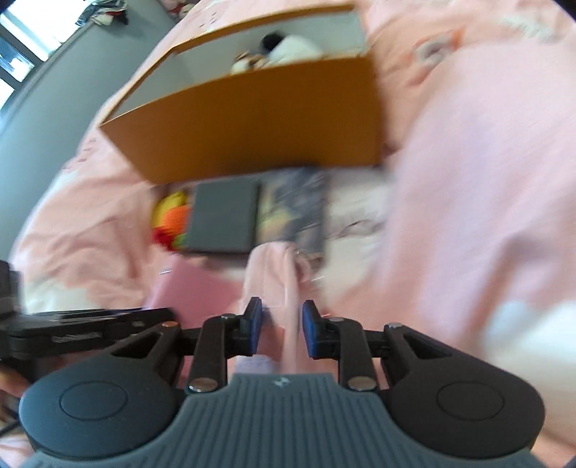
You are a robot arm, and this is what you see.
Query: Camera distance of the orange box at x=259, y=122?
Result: around 8.7 inches
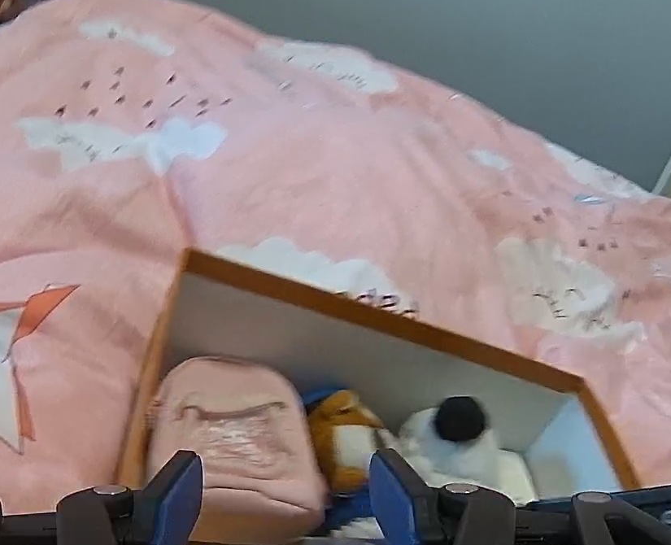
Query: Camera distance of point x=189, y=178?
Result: around 20.3 inches
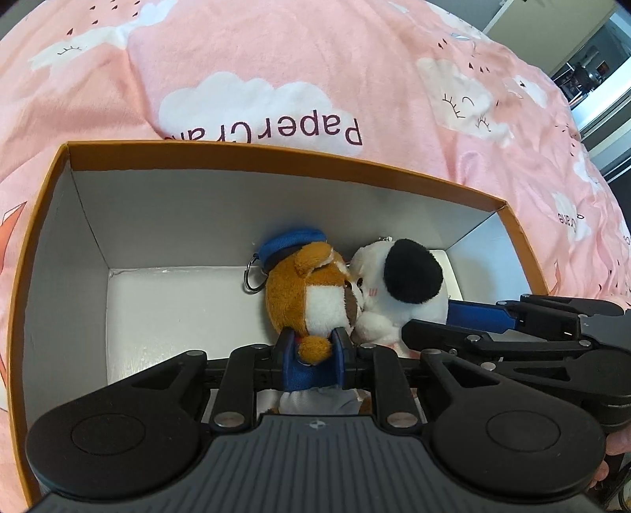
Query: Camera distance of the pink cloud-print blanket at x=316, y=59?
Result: around 8.3 inches
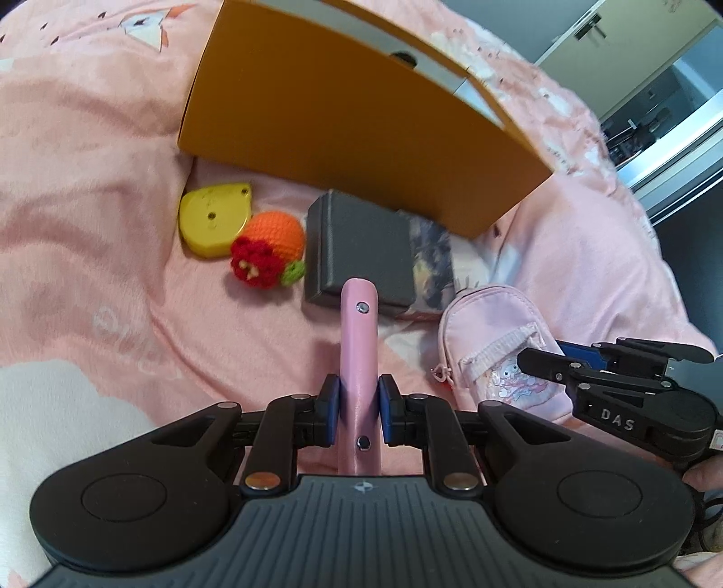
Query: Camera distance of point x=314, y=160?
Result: around 8.9 inches
